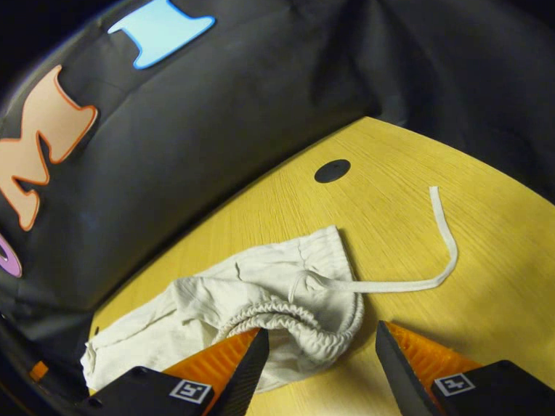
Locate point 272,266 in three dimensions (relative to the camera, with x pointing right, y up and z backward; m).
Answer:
(-0.007, -0.068, -0.235)

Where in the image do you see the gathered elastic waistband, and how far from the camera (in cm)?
(295, 325), 12.8 cm

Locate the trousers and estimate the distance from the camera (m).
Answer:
[193, 314], 0.206 m

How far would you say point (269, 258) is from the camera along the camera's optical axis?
247 millimetres

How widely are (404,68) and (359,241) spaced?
418mm

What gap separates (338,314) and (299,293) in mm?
40

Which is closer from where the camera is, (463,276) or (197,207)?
(463,276)

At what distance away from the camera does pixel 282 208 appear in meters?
0.33

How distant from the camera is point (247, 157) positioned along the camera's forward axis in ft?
1.35

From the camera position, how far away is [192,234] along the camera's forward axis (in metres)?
0.44

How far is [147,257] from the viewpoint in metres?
0.47

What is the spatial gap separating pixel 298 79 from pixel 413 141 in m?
0.22

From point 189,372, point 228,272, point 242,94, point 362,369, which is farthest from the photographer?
point 242,94

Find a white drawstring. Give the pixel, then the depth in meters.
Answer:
(453,253), 0.142 meters

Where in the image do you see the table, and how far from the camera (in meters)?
[505,292], 0.091 meters

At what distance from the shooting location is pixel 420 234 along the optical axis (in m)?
0.18

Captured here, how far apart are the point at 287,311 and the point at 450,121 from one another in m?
0.53

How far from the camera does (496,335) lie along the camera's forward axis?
7.5 centimetres

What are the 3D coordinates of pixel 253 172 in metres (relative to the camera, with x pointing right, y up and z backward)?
(-0.046, 0.077, -0.435)

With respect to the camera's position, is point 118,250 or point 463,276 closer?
point 463,276

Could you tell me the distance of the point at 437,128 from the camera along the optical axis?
41.4cm
